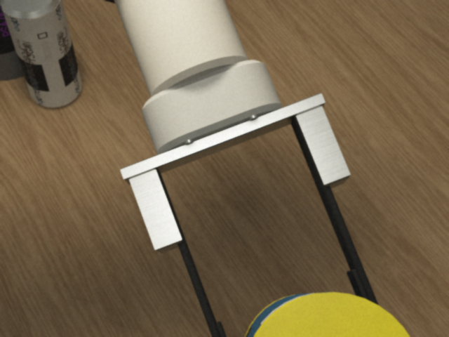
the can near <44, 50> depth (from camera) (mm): 722
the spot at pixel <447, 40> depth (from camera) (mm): 847
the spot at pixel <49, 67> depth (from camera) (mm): 742
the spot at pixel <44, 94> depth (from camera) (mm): 775
